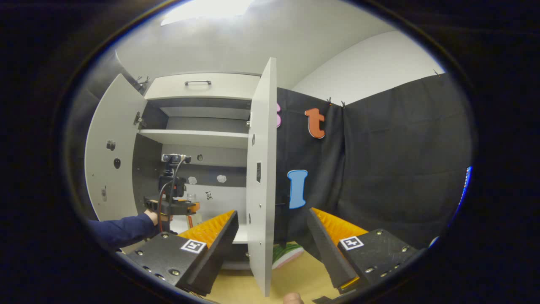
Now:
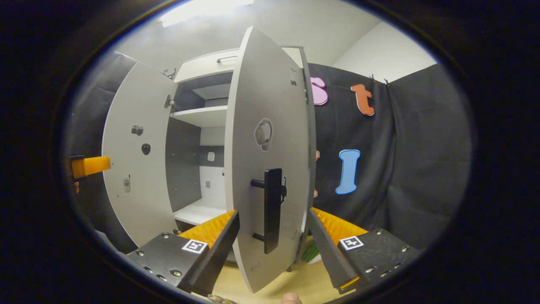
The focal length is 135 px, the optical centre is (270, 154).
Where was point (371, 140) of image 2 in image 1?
[320, 161]
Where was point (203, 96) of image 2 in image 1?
[168, 113]
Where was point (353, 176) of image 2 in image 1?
[302, 193]
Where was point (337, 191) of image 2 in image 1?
[288, 205]
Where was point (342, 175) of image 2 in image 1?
[291, 192]
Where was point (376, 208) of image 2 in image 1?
hidden
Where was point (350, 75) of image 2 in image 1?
[308, 99]
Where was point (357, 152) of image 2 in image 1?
[304, 172]
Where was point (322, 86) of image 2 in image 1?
[278, 110]
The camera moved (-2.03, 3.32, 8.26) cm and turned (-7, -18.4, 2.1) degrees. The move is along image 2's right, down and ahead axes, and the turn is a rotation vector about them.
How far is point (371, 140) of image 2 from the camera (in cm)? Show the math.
In image 1: (320, 161)
Lens distortion: too large to triangulate
Depth ≈ 73.3 cm
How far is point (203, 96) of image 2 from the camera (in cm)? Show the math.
In image 1: (168, 113)
Lens distortion: too large to triangulate
Depth ≈ 58.4 cm
